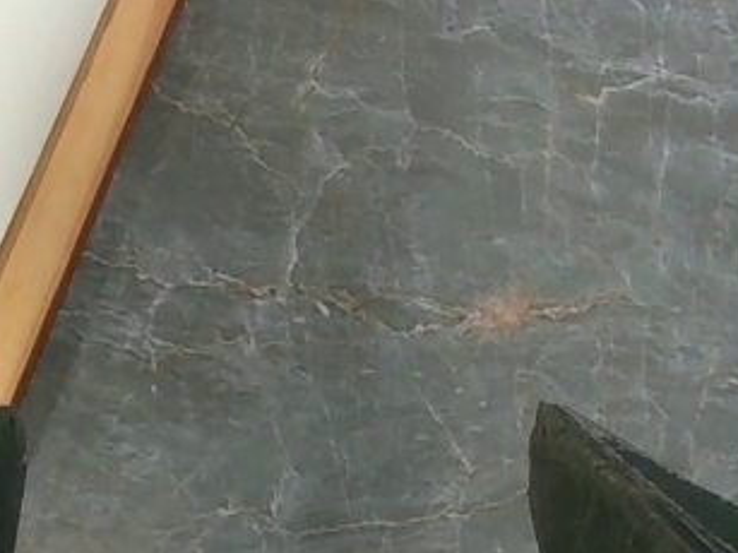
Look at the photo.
**Question:** Give me the depth of the spot at pixel 683,446.
**Answer:** 0.301 m

**Question:** How far apart are the spot at pixel 643,263 and the spot at pixel 167,340 in real space, point to point?
**Answer:** 0.139 m

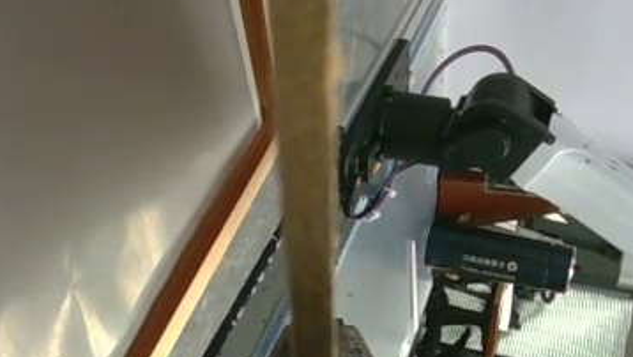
**Question:** Give me the depth of the spot at pixel 568,209.
**Answer:** 0.656 m

**Question:** How far apart are the spot at pixel 190,350 and the spot at pixel 625,96 in real space, point to point?
**Answer:** 0.717 m

